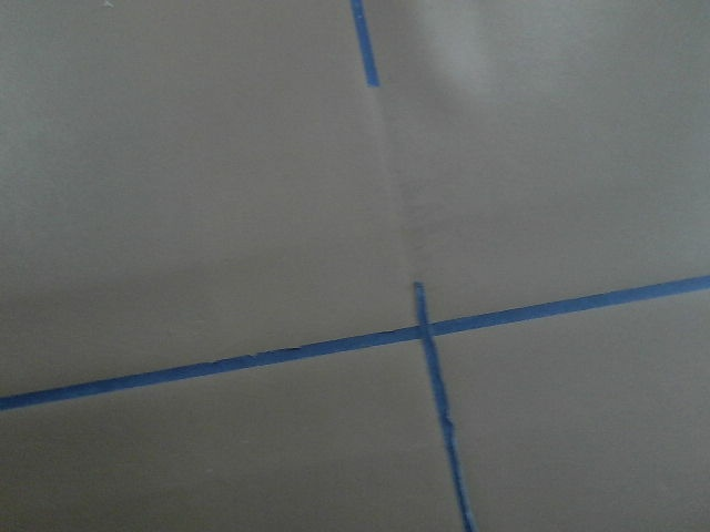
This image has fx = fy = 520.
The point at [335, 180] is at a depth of 16.5 in.
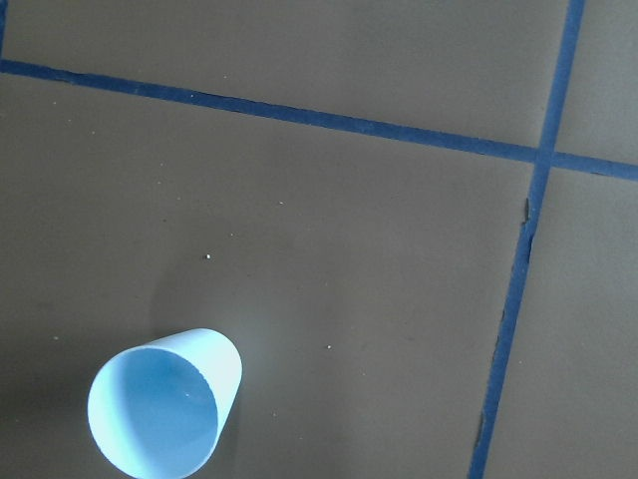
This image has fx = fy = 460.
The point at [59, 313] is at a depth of 13.5 in.
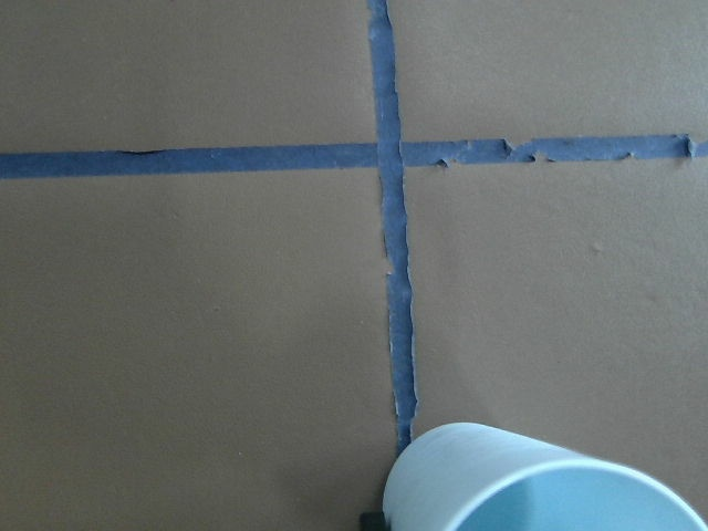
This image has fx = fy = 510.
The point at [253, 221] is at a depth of 7.7 in.
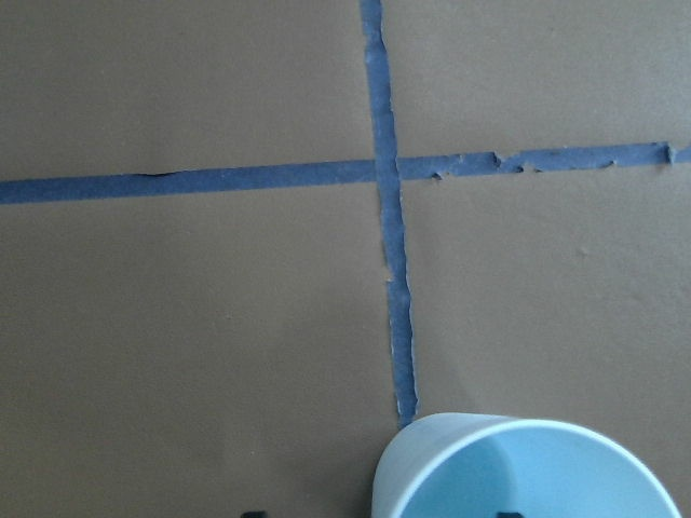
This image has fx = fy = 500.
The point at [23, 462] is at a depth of 7.5 in.
